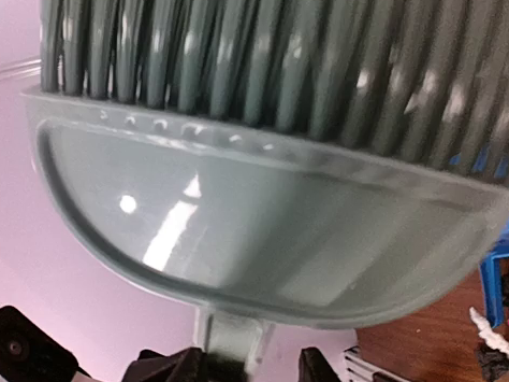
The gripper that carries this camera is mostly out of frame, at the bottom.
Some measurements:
pre-approach gripper alignment for the black scrap at (495, 364) - 27.6 cm to the right / 23.2 cm down
approach-axis distance from fingertips to the black scrap at (495, 364) - 12.9 cm
